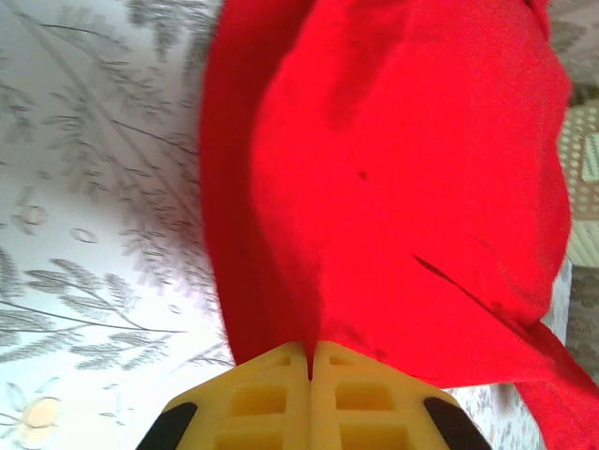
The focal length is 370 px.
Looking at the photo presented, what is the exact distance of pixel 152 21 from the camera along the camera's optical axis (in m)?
0.147

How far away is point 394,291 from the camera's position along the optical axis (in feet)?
0.816

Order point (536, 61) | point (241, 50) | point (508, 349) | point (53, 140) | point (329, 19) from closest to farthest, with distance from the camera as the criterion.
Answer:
point (53, 140) → point (241, 50) → point (329, 19) → point (508, 349) → point (536, 61)

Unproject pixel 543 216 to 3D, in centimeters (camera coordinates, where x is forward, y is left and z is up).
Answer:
(43.4, -28.9, 1.1)

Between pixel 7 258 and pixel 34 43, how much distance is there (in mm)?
71

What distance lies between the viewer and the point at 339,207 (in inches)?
8.35

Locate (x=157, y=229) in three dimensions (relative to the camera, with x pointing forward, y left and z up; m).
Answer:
(0.150, 0.060, -0.001)

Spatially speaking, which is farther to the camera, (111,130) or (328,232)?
(328,232)

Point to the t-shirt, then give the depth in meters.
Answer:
(401,187), 0.253 meters

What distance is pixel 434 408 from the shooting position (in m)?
0.061

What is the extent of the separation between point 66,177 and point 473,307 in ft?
1.000

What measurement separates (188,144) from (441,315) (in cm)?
22.7

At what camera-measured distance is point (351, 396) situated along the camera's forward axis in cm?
7.2

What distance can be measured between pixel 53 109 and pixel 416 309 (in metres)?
0.242

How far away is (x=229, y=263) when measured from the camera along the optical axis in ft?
0.517

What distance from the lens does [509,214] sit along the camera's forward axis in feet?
1.229

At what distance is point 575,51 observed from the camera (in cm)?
52.6

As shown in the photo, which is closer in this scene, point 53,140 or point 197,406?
point 197,406
